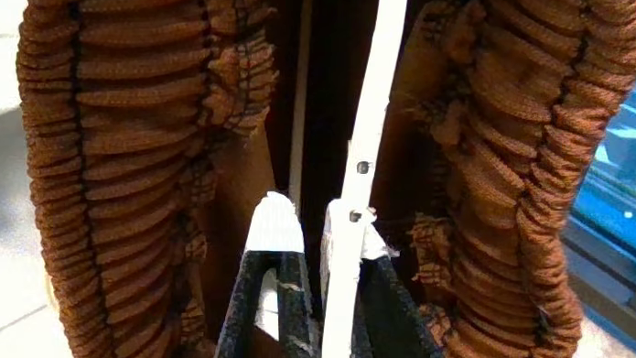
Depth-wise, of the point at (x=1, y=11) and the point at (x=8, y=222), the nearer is the point at (x=1, y=11).
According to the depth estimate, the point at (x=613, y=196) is 69.7 centimeters from the camera.
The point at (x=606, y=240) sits 71.3 centimeters from the camera.
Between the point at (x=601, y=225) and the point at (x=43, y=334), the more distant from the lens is the point at (x=43, y=334).
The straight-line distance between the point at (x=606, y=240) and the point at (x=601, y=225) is 1.8 centimeters.
